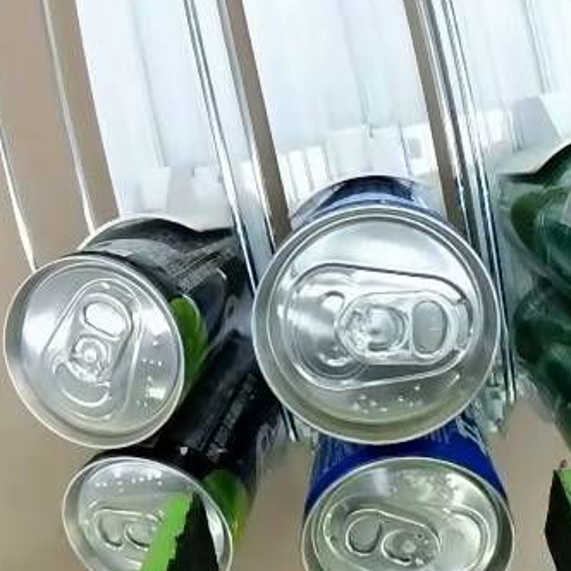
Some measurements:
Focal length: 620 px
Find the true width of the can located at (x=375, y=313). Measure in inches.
2.0 inches
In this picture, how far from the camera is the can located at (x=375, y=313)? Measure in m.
0.125 metres
